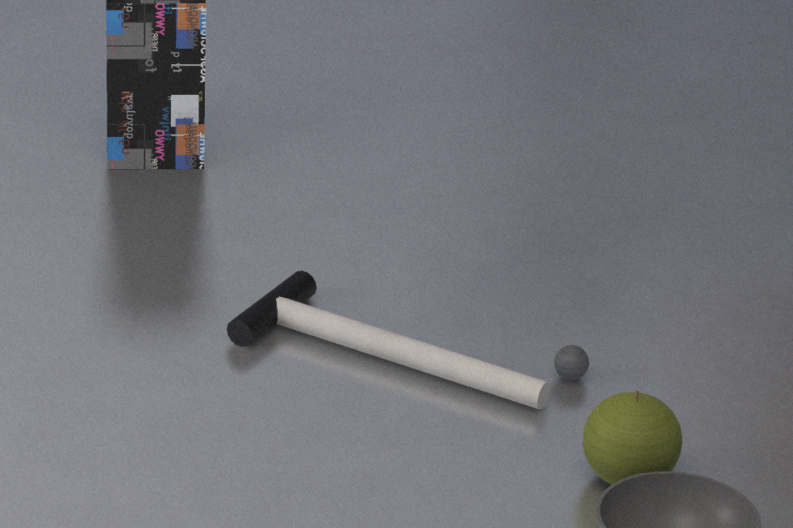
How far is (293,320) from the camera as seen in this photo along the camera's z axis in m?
2.37

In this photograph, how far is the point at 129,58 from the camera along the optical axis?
2603 mm

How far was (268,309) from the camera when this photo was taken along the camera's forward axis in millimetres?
2372

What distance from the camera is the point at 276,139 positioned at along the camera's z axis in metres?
2.74

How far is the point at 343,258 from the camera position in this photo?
8.250ft

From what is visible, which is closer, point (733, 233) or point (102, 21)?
point (733, 233)

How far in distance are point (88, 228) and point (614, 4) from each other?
2.702ft

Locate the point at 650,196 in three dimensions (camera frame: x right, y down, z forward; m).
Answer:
(0.254, -0.067, 2.660)

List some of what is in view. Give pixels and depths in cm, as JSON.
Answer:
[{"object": "ball", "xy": [571, 362], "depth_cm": 231.4}, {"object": "hammer", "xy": [378, 342], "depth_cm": 233.7}]

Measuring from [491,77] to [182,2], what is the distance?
0.45m

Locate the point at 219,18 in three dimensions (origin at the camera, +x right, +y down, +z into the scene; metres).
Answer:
(-0.200, -0.278, 3.010)

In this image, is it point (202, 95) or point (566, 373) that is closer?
point (566, 373)

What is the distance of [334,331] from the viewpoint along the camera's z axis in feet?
7.73

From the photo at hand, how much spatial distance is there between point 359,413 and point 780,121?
76.8cm

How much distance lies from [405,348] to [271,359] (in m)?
0.12

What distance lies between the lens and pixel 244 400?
2279 millimetres

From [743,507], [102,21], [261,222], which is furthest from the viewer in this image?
[102,21]

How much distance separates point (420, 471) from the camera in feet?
7.19
